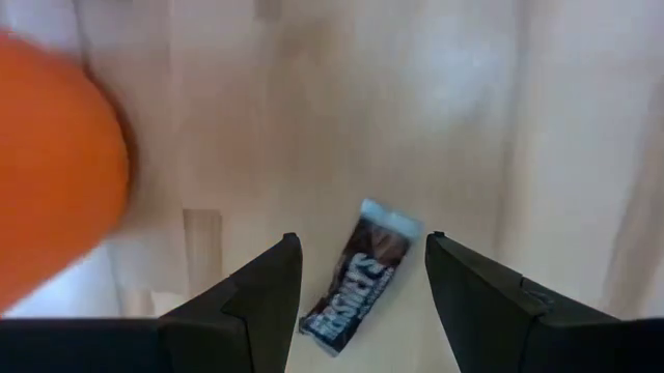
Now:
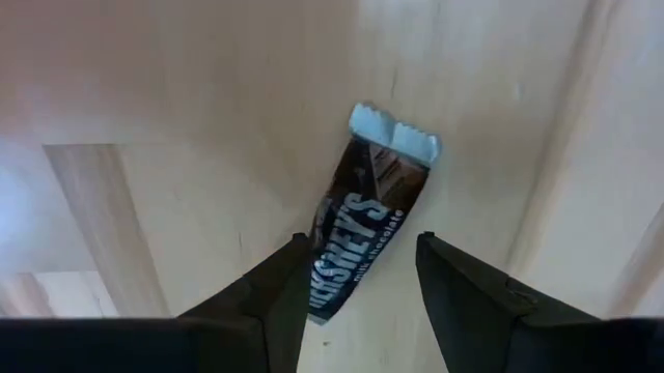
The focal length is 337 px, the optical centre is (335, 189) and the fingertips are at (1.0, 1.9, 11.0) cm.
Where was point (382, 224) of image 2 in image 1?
[379, 276]
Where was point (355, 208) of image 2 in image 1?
[360, 264]
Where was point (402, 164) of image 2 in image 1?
[392, 237]
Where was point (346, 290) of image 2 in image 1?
[352, 324]
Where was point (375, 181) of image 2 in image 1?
[374, 247]
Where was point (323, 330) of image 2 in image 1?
[334, 361]
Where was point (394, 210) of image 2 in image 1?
[387, 267]
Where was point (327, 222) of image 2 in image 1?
[341, 272]
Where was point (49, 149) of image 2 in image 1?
[185, 212]
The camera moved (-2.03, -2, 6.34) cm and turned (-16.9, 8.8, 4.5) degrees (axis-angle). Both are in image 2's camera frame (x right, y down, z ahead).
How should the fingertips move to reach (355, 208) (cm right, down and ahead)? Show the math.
Match in image 1: (360, 264)
Lens distortion: small
Without the rotation = (360, 264) rotated by (16.9, -8.8, -4.5) degrees = (310, 163)
Shift in x = 310 − 355 = -45 px
Pixels from centre = 310 − 335 = -25 px
Depth = (focal length × move right − pixels from centre × move ahead) ÷ shift = (337 × (-2.03) − (-25) × 6.34) ÷ (-45) = (-684.11 − (-158.5)) ÷ (-45) = -525.61 ÷ (-45) = 11.7 cm
Right of the camera = (x − centre x) × depth ÷ focal length = (355 − 335) × 11.7 ÷ 337 = 0.7 cm
Down from the camera = (y − centre y) × depth ÷ focal length = (208 − 189) × 11.7 ÷ 337 = 0.7 cm
Offset = (right, down, depth) − fingertips = (0.7, 0.7, 11.7) − (1.0, 1.9, 11.0) = (-0.3, -1.2, 0.7) cm
Between the fingers? maybe
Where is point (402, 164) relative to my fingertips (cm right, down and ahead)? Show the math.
Match in image 1: (392, 237)
Lens distortion: small
Without the rotation = (392, 237) rotated by (16.9, -8.8, -4.5) degrees = (339, 134)
Shift in x = 339 − 402 = -63 px
Pixels from centre = 339 − 335 = 4 px
Depth = (focal length × move right − pixels from centre × move ahead) ÷ shift = (337 × (-2.03) − 4 × 6.34) ÷ (-63) = (-684.11 − 25.36) ÷ (-63) = -709.47 ÷ (-63) = 11.3 cm
Right of the camera = (x − centre x) × depth ÷ focal length = (402 − 335) × 11.3 ÷ 337 = 2.2 cm
Down from the camera = (y − centre y) × depth ÷ focal length = (164 − 189) × 11.3 ÷ 337 = -0.8 cm
Offset = (right, down, depth) − fingertips = (2.2, -0.8, 11.3) − (1.0, 1.9, 11.0) = (1.2, -2.7, 0.3) cm
Between the fingers? no
